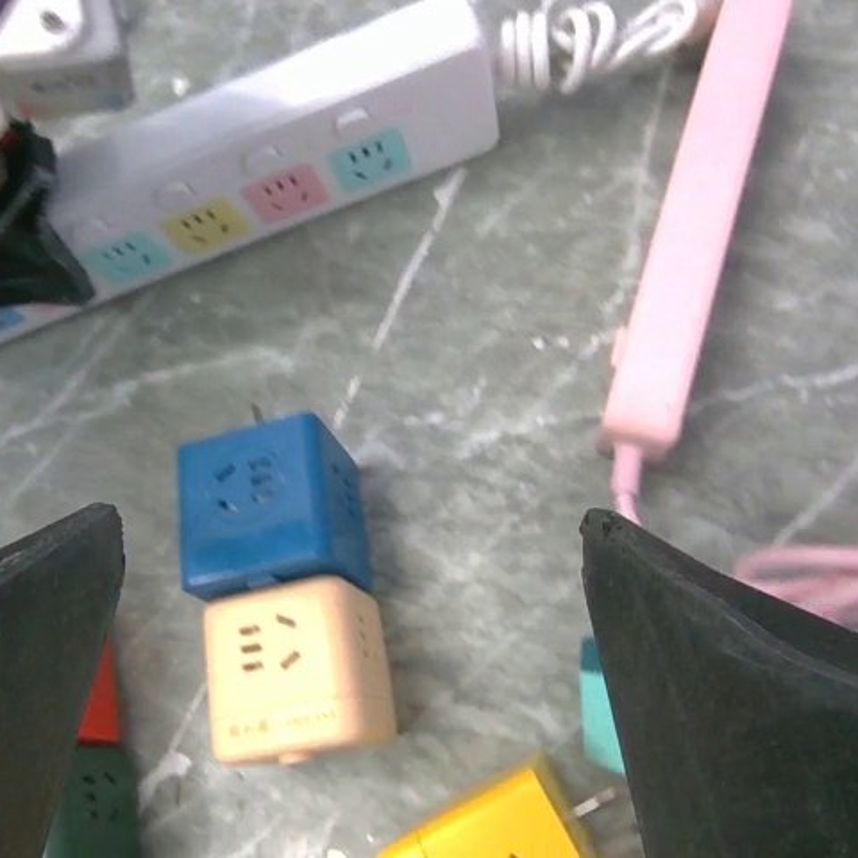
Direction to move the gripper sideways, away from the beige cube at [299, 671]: right.
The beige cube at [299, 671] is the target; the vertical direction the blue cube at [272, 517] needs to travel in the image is down.
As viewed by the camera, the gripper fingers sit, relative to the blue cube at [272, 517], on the right.
